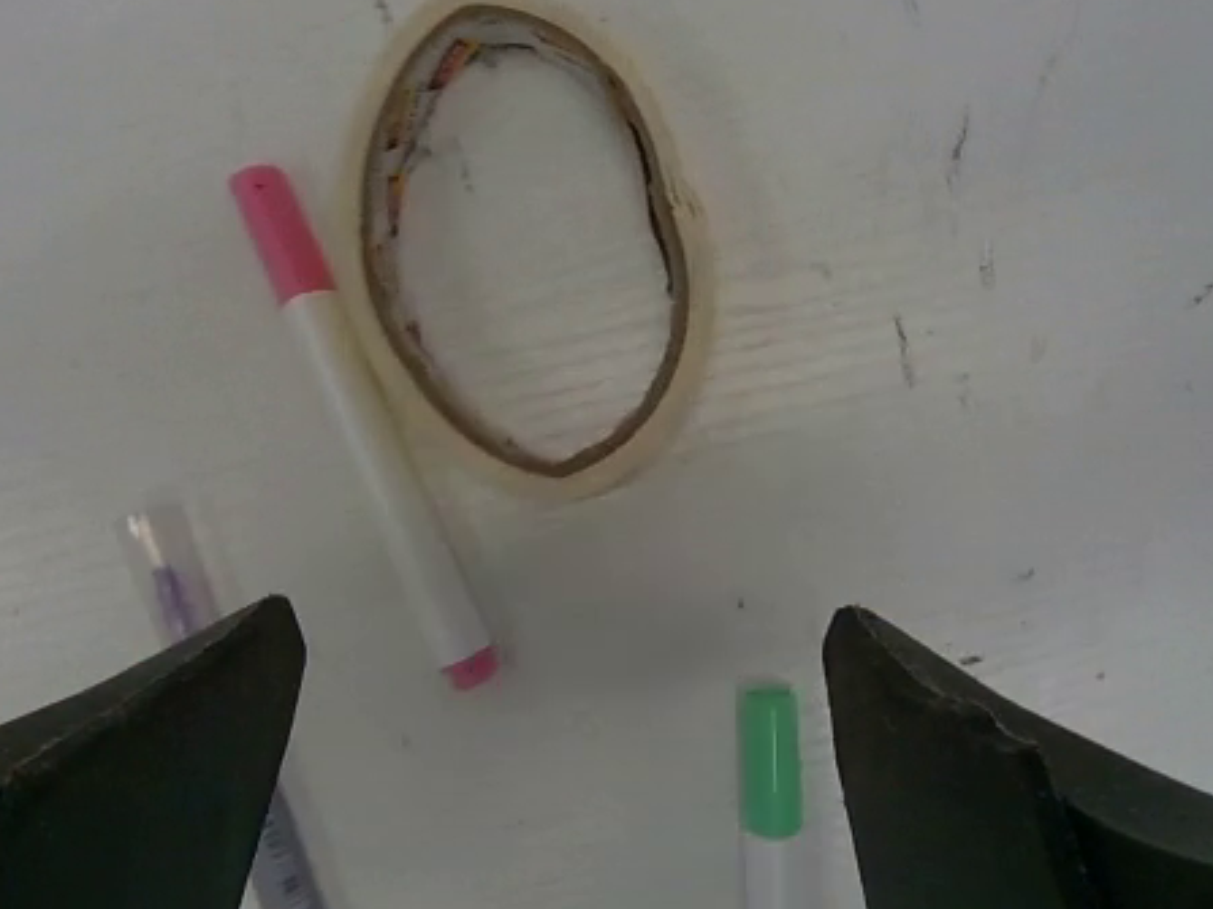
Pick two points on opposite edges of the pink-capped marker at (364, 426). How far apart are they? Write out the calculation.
Physical size: about 12.4 cm
Endpoints: (251, 165), (478, 685)
Size in the image = sqrt((478 - 251)^2 + (685 - 165)^2) = 567 px
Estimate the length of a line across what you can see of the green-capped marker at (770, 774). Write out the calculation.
Physical size: about 3.3 cm
Endpoints: (766, 684), (773, 836)
Size in the image = sqrt((773 - 766)^2 + (836 - 684)^2) = 152 px
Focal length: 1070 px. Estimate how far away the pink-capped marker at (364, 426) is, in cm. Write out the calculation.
Depth = focal length * physical size / size in the image = 1070 * 12.4 / 567 = 23.4 cm
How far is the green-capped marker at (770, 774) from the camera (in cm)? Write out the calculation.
Depth = focal length * physical size / size in the image = 1070 * 3.3 / 152 = 23.2 cm
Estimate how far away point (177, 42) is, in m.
0.235
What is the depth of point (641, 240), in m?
0.231
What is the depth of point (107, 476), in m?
0.243
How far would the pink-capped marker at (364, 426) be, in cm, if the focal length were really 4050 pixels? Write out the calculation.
Depth = focal length * physical size / size in the image = 4050 * 12.4 / 567 = 88.6 cm
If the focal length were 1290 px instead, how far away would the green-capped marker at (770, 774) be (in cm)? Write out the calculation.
Depth = focal length * physical size / size in the image = 1290 * 3.3 / 152 = 28.0 cm
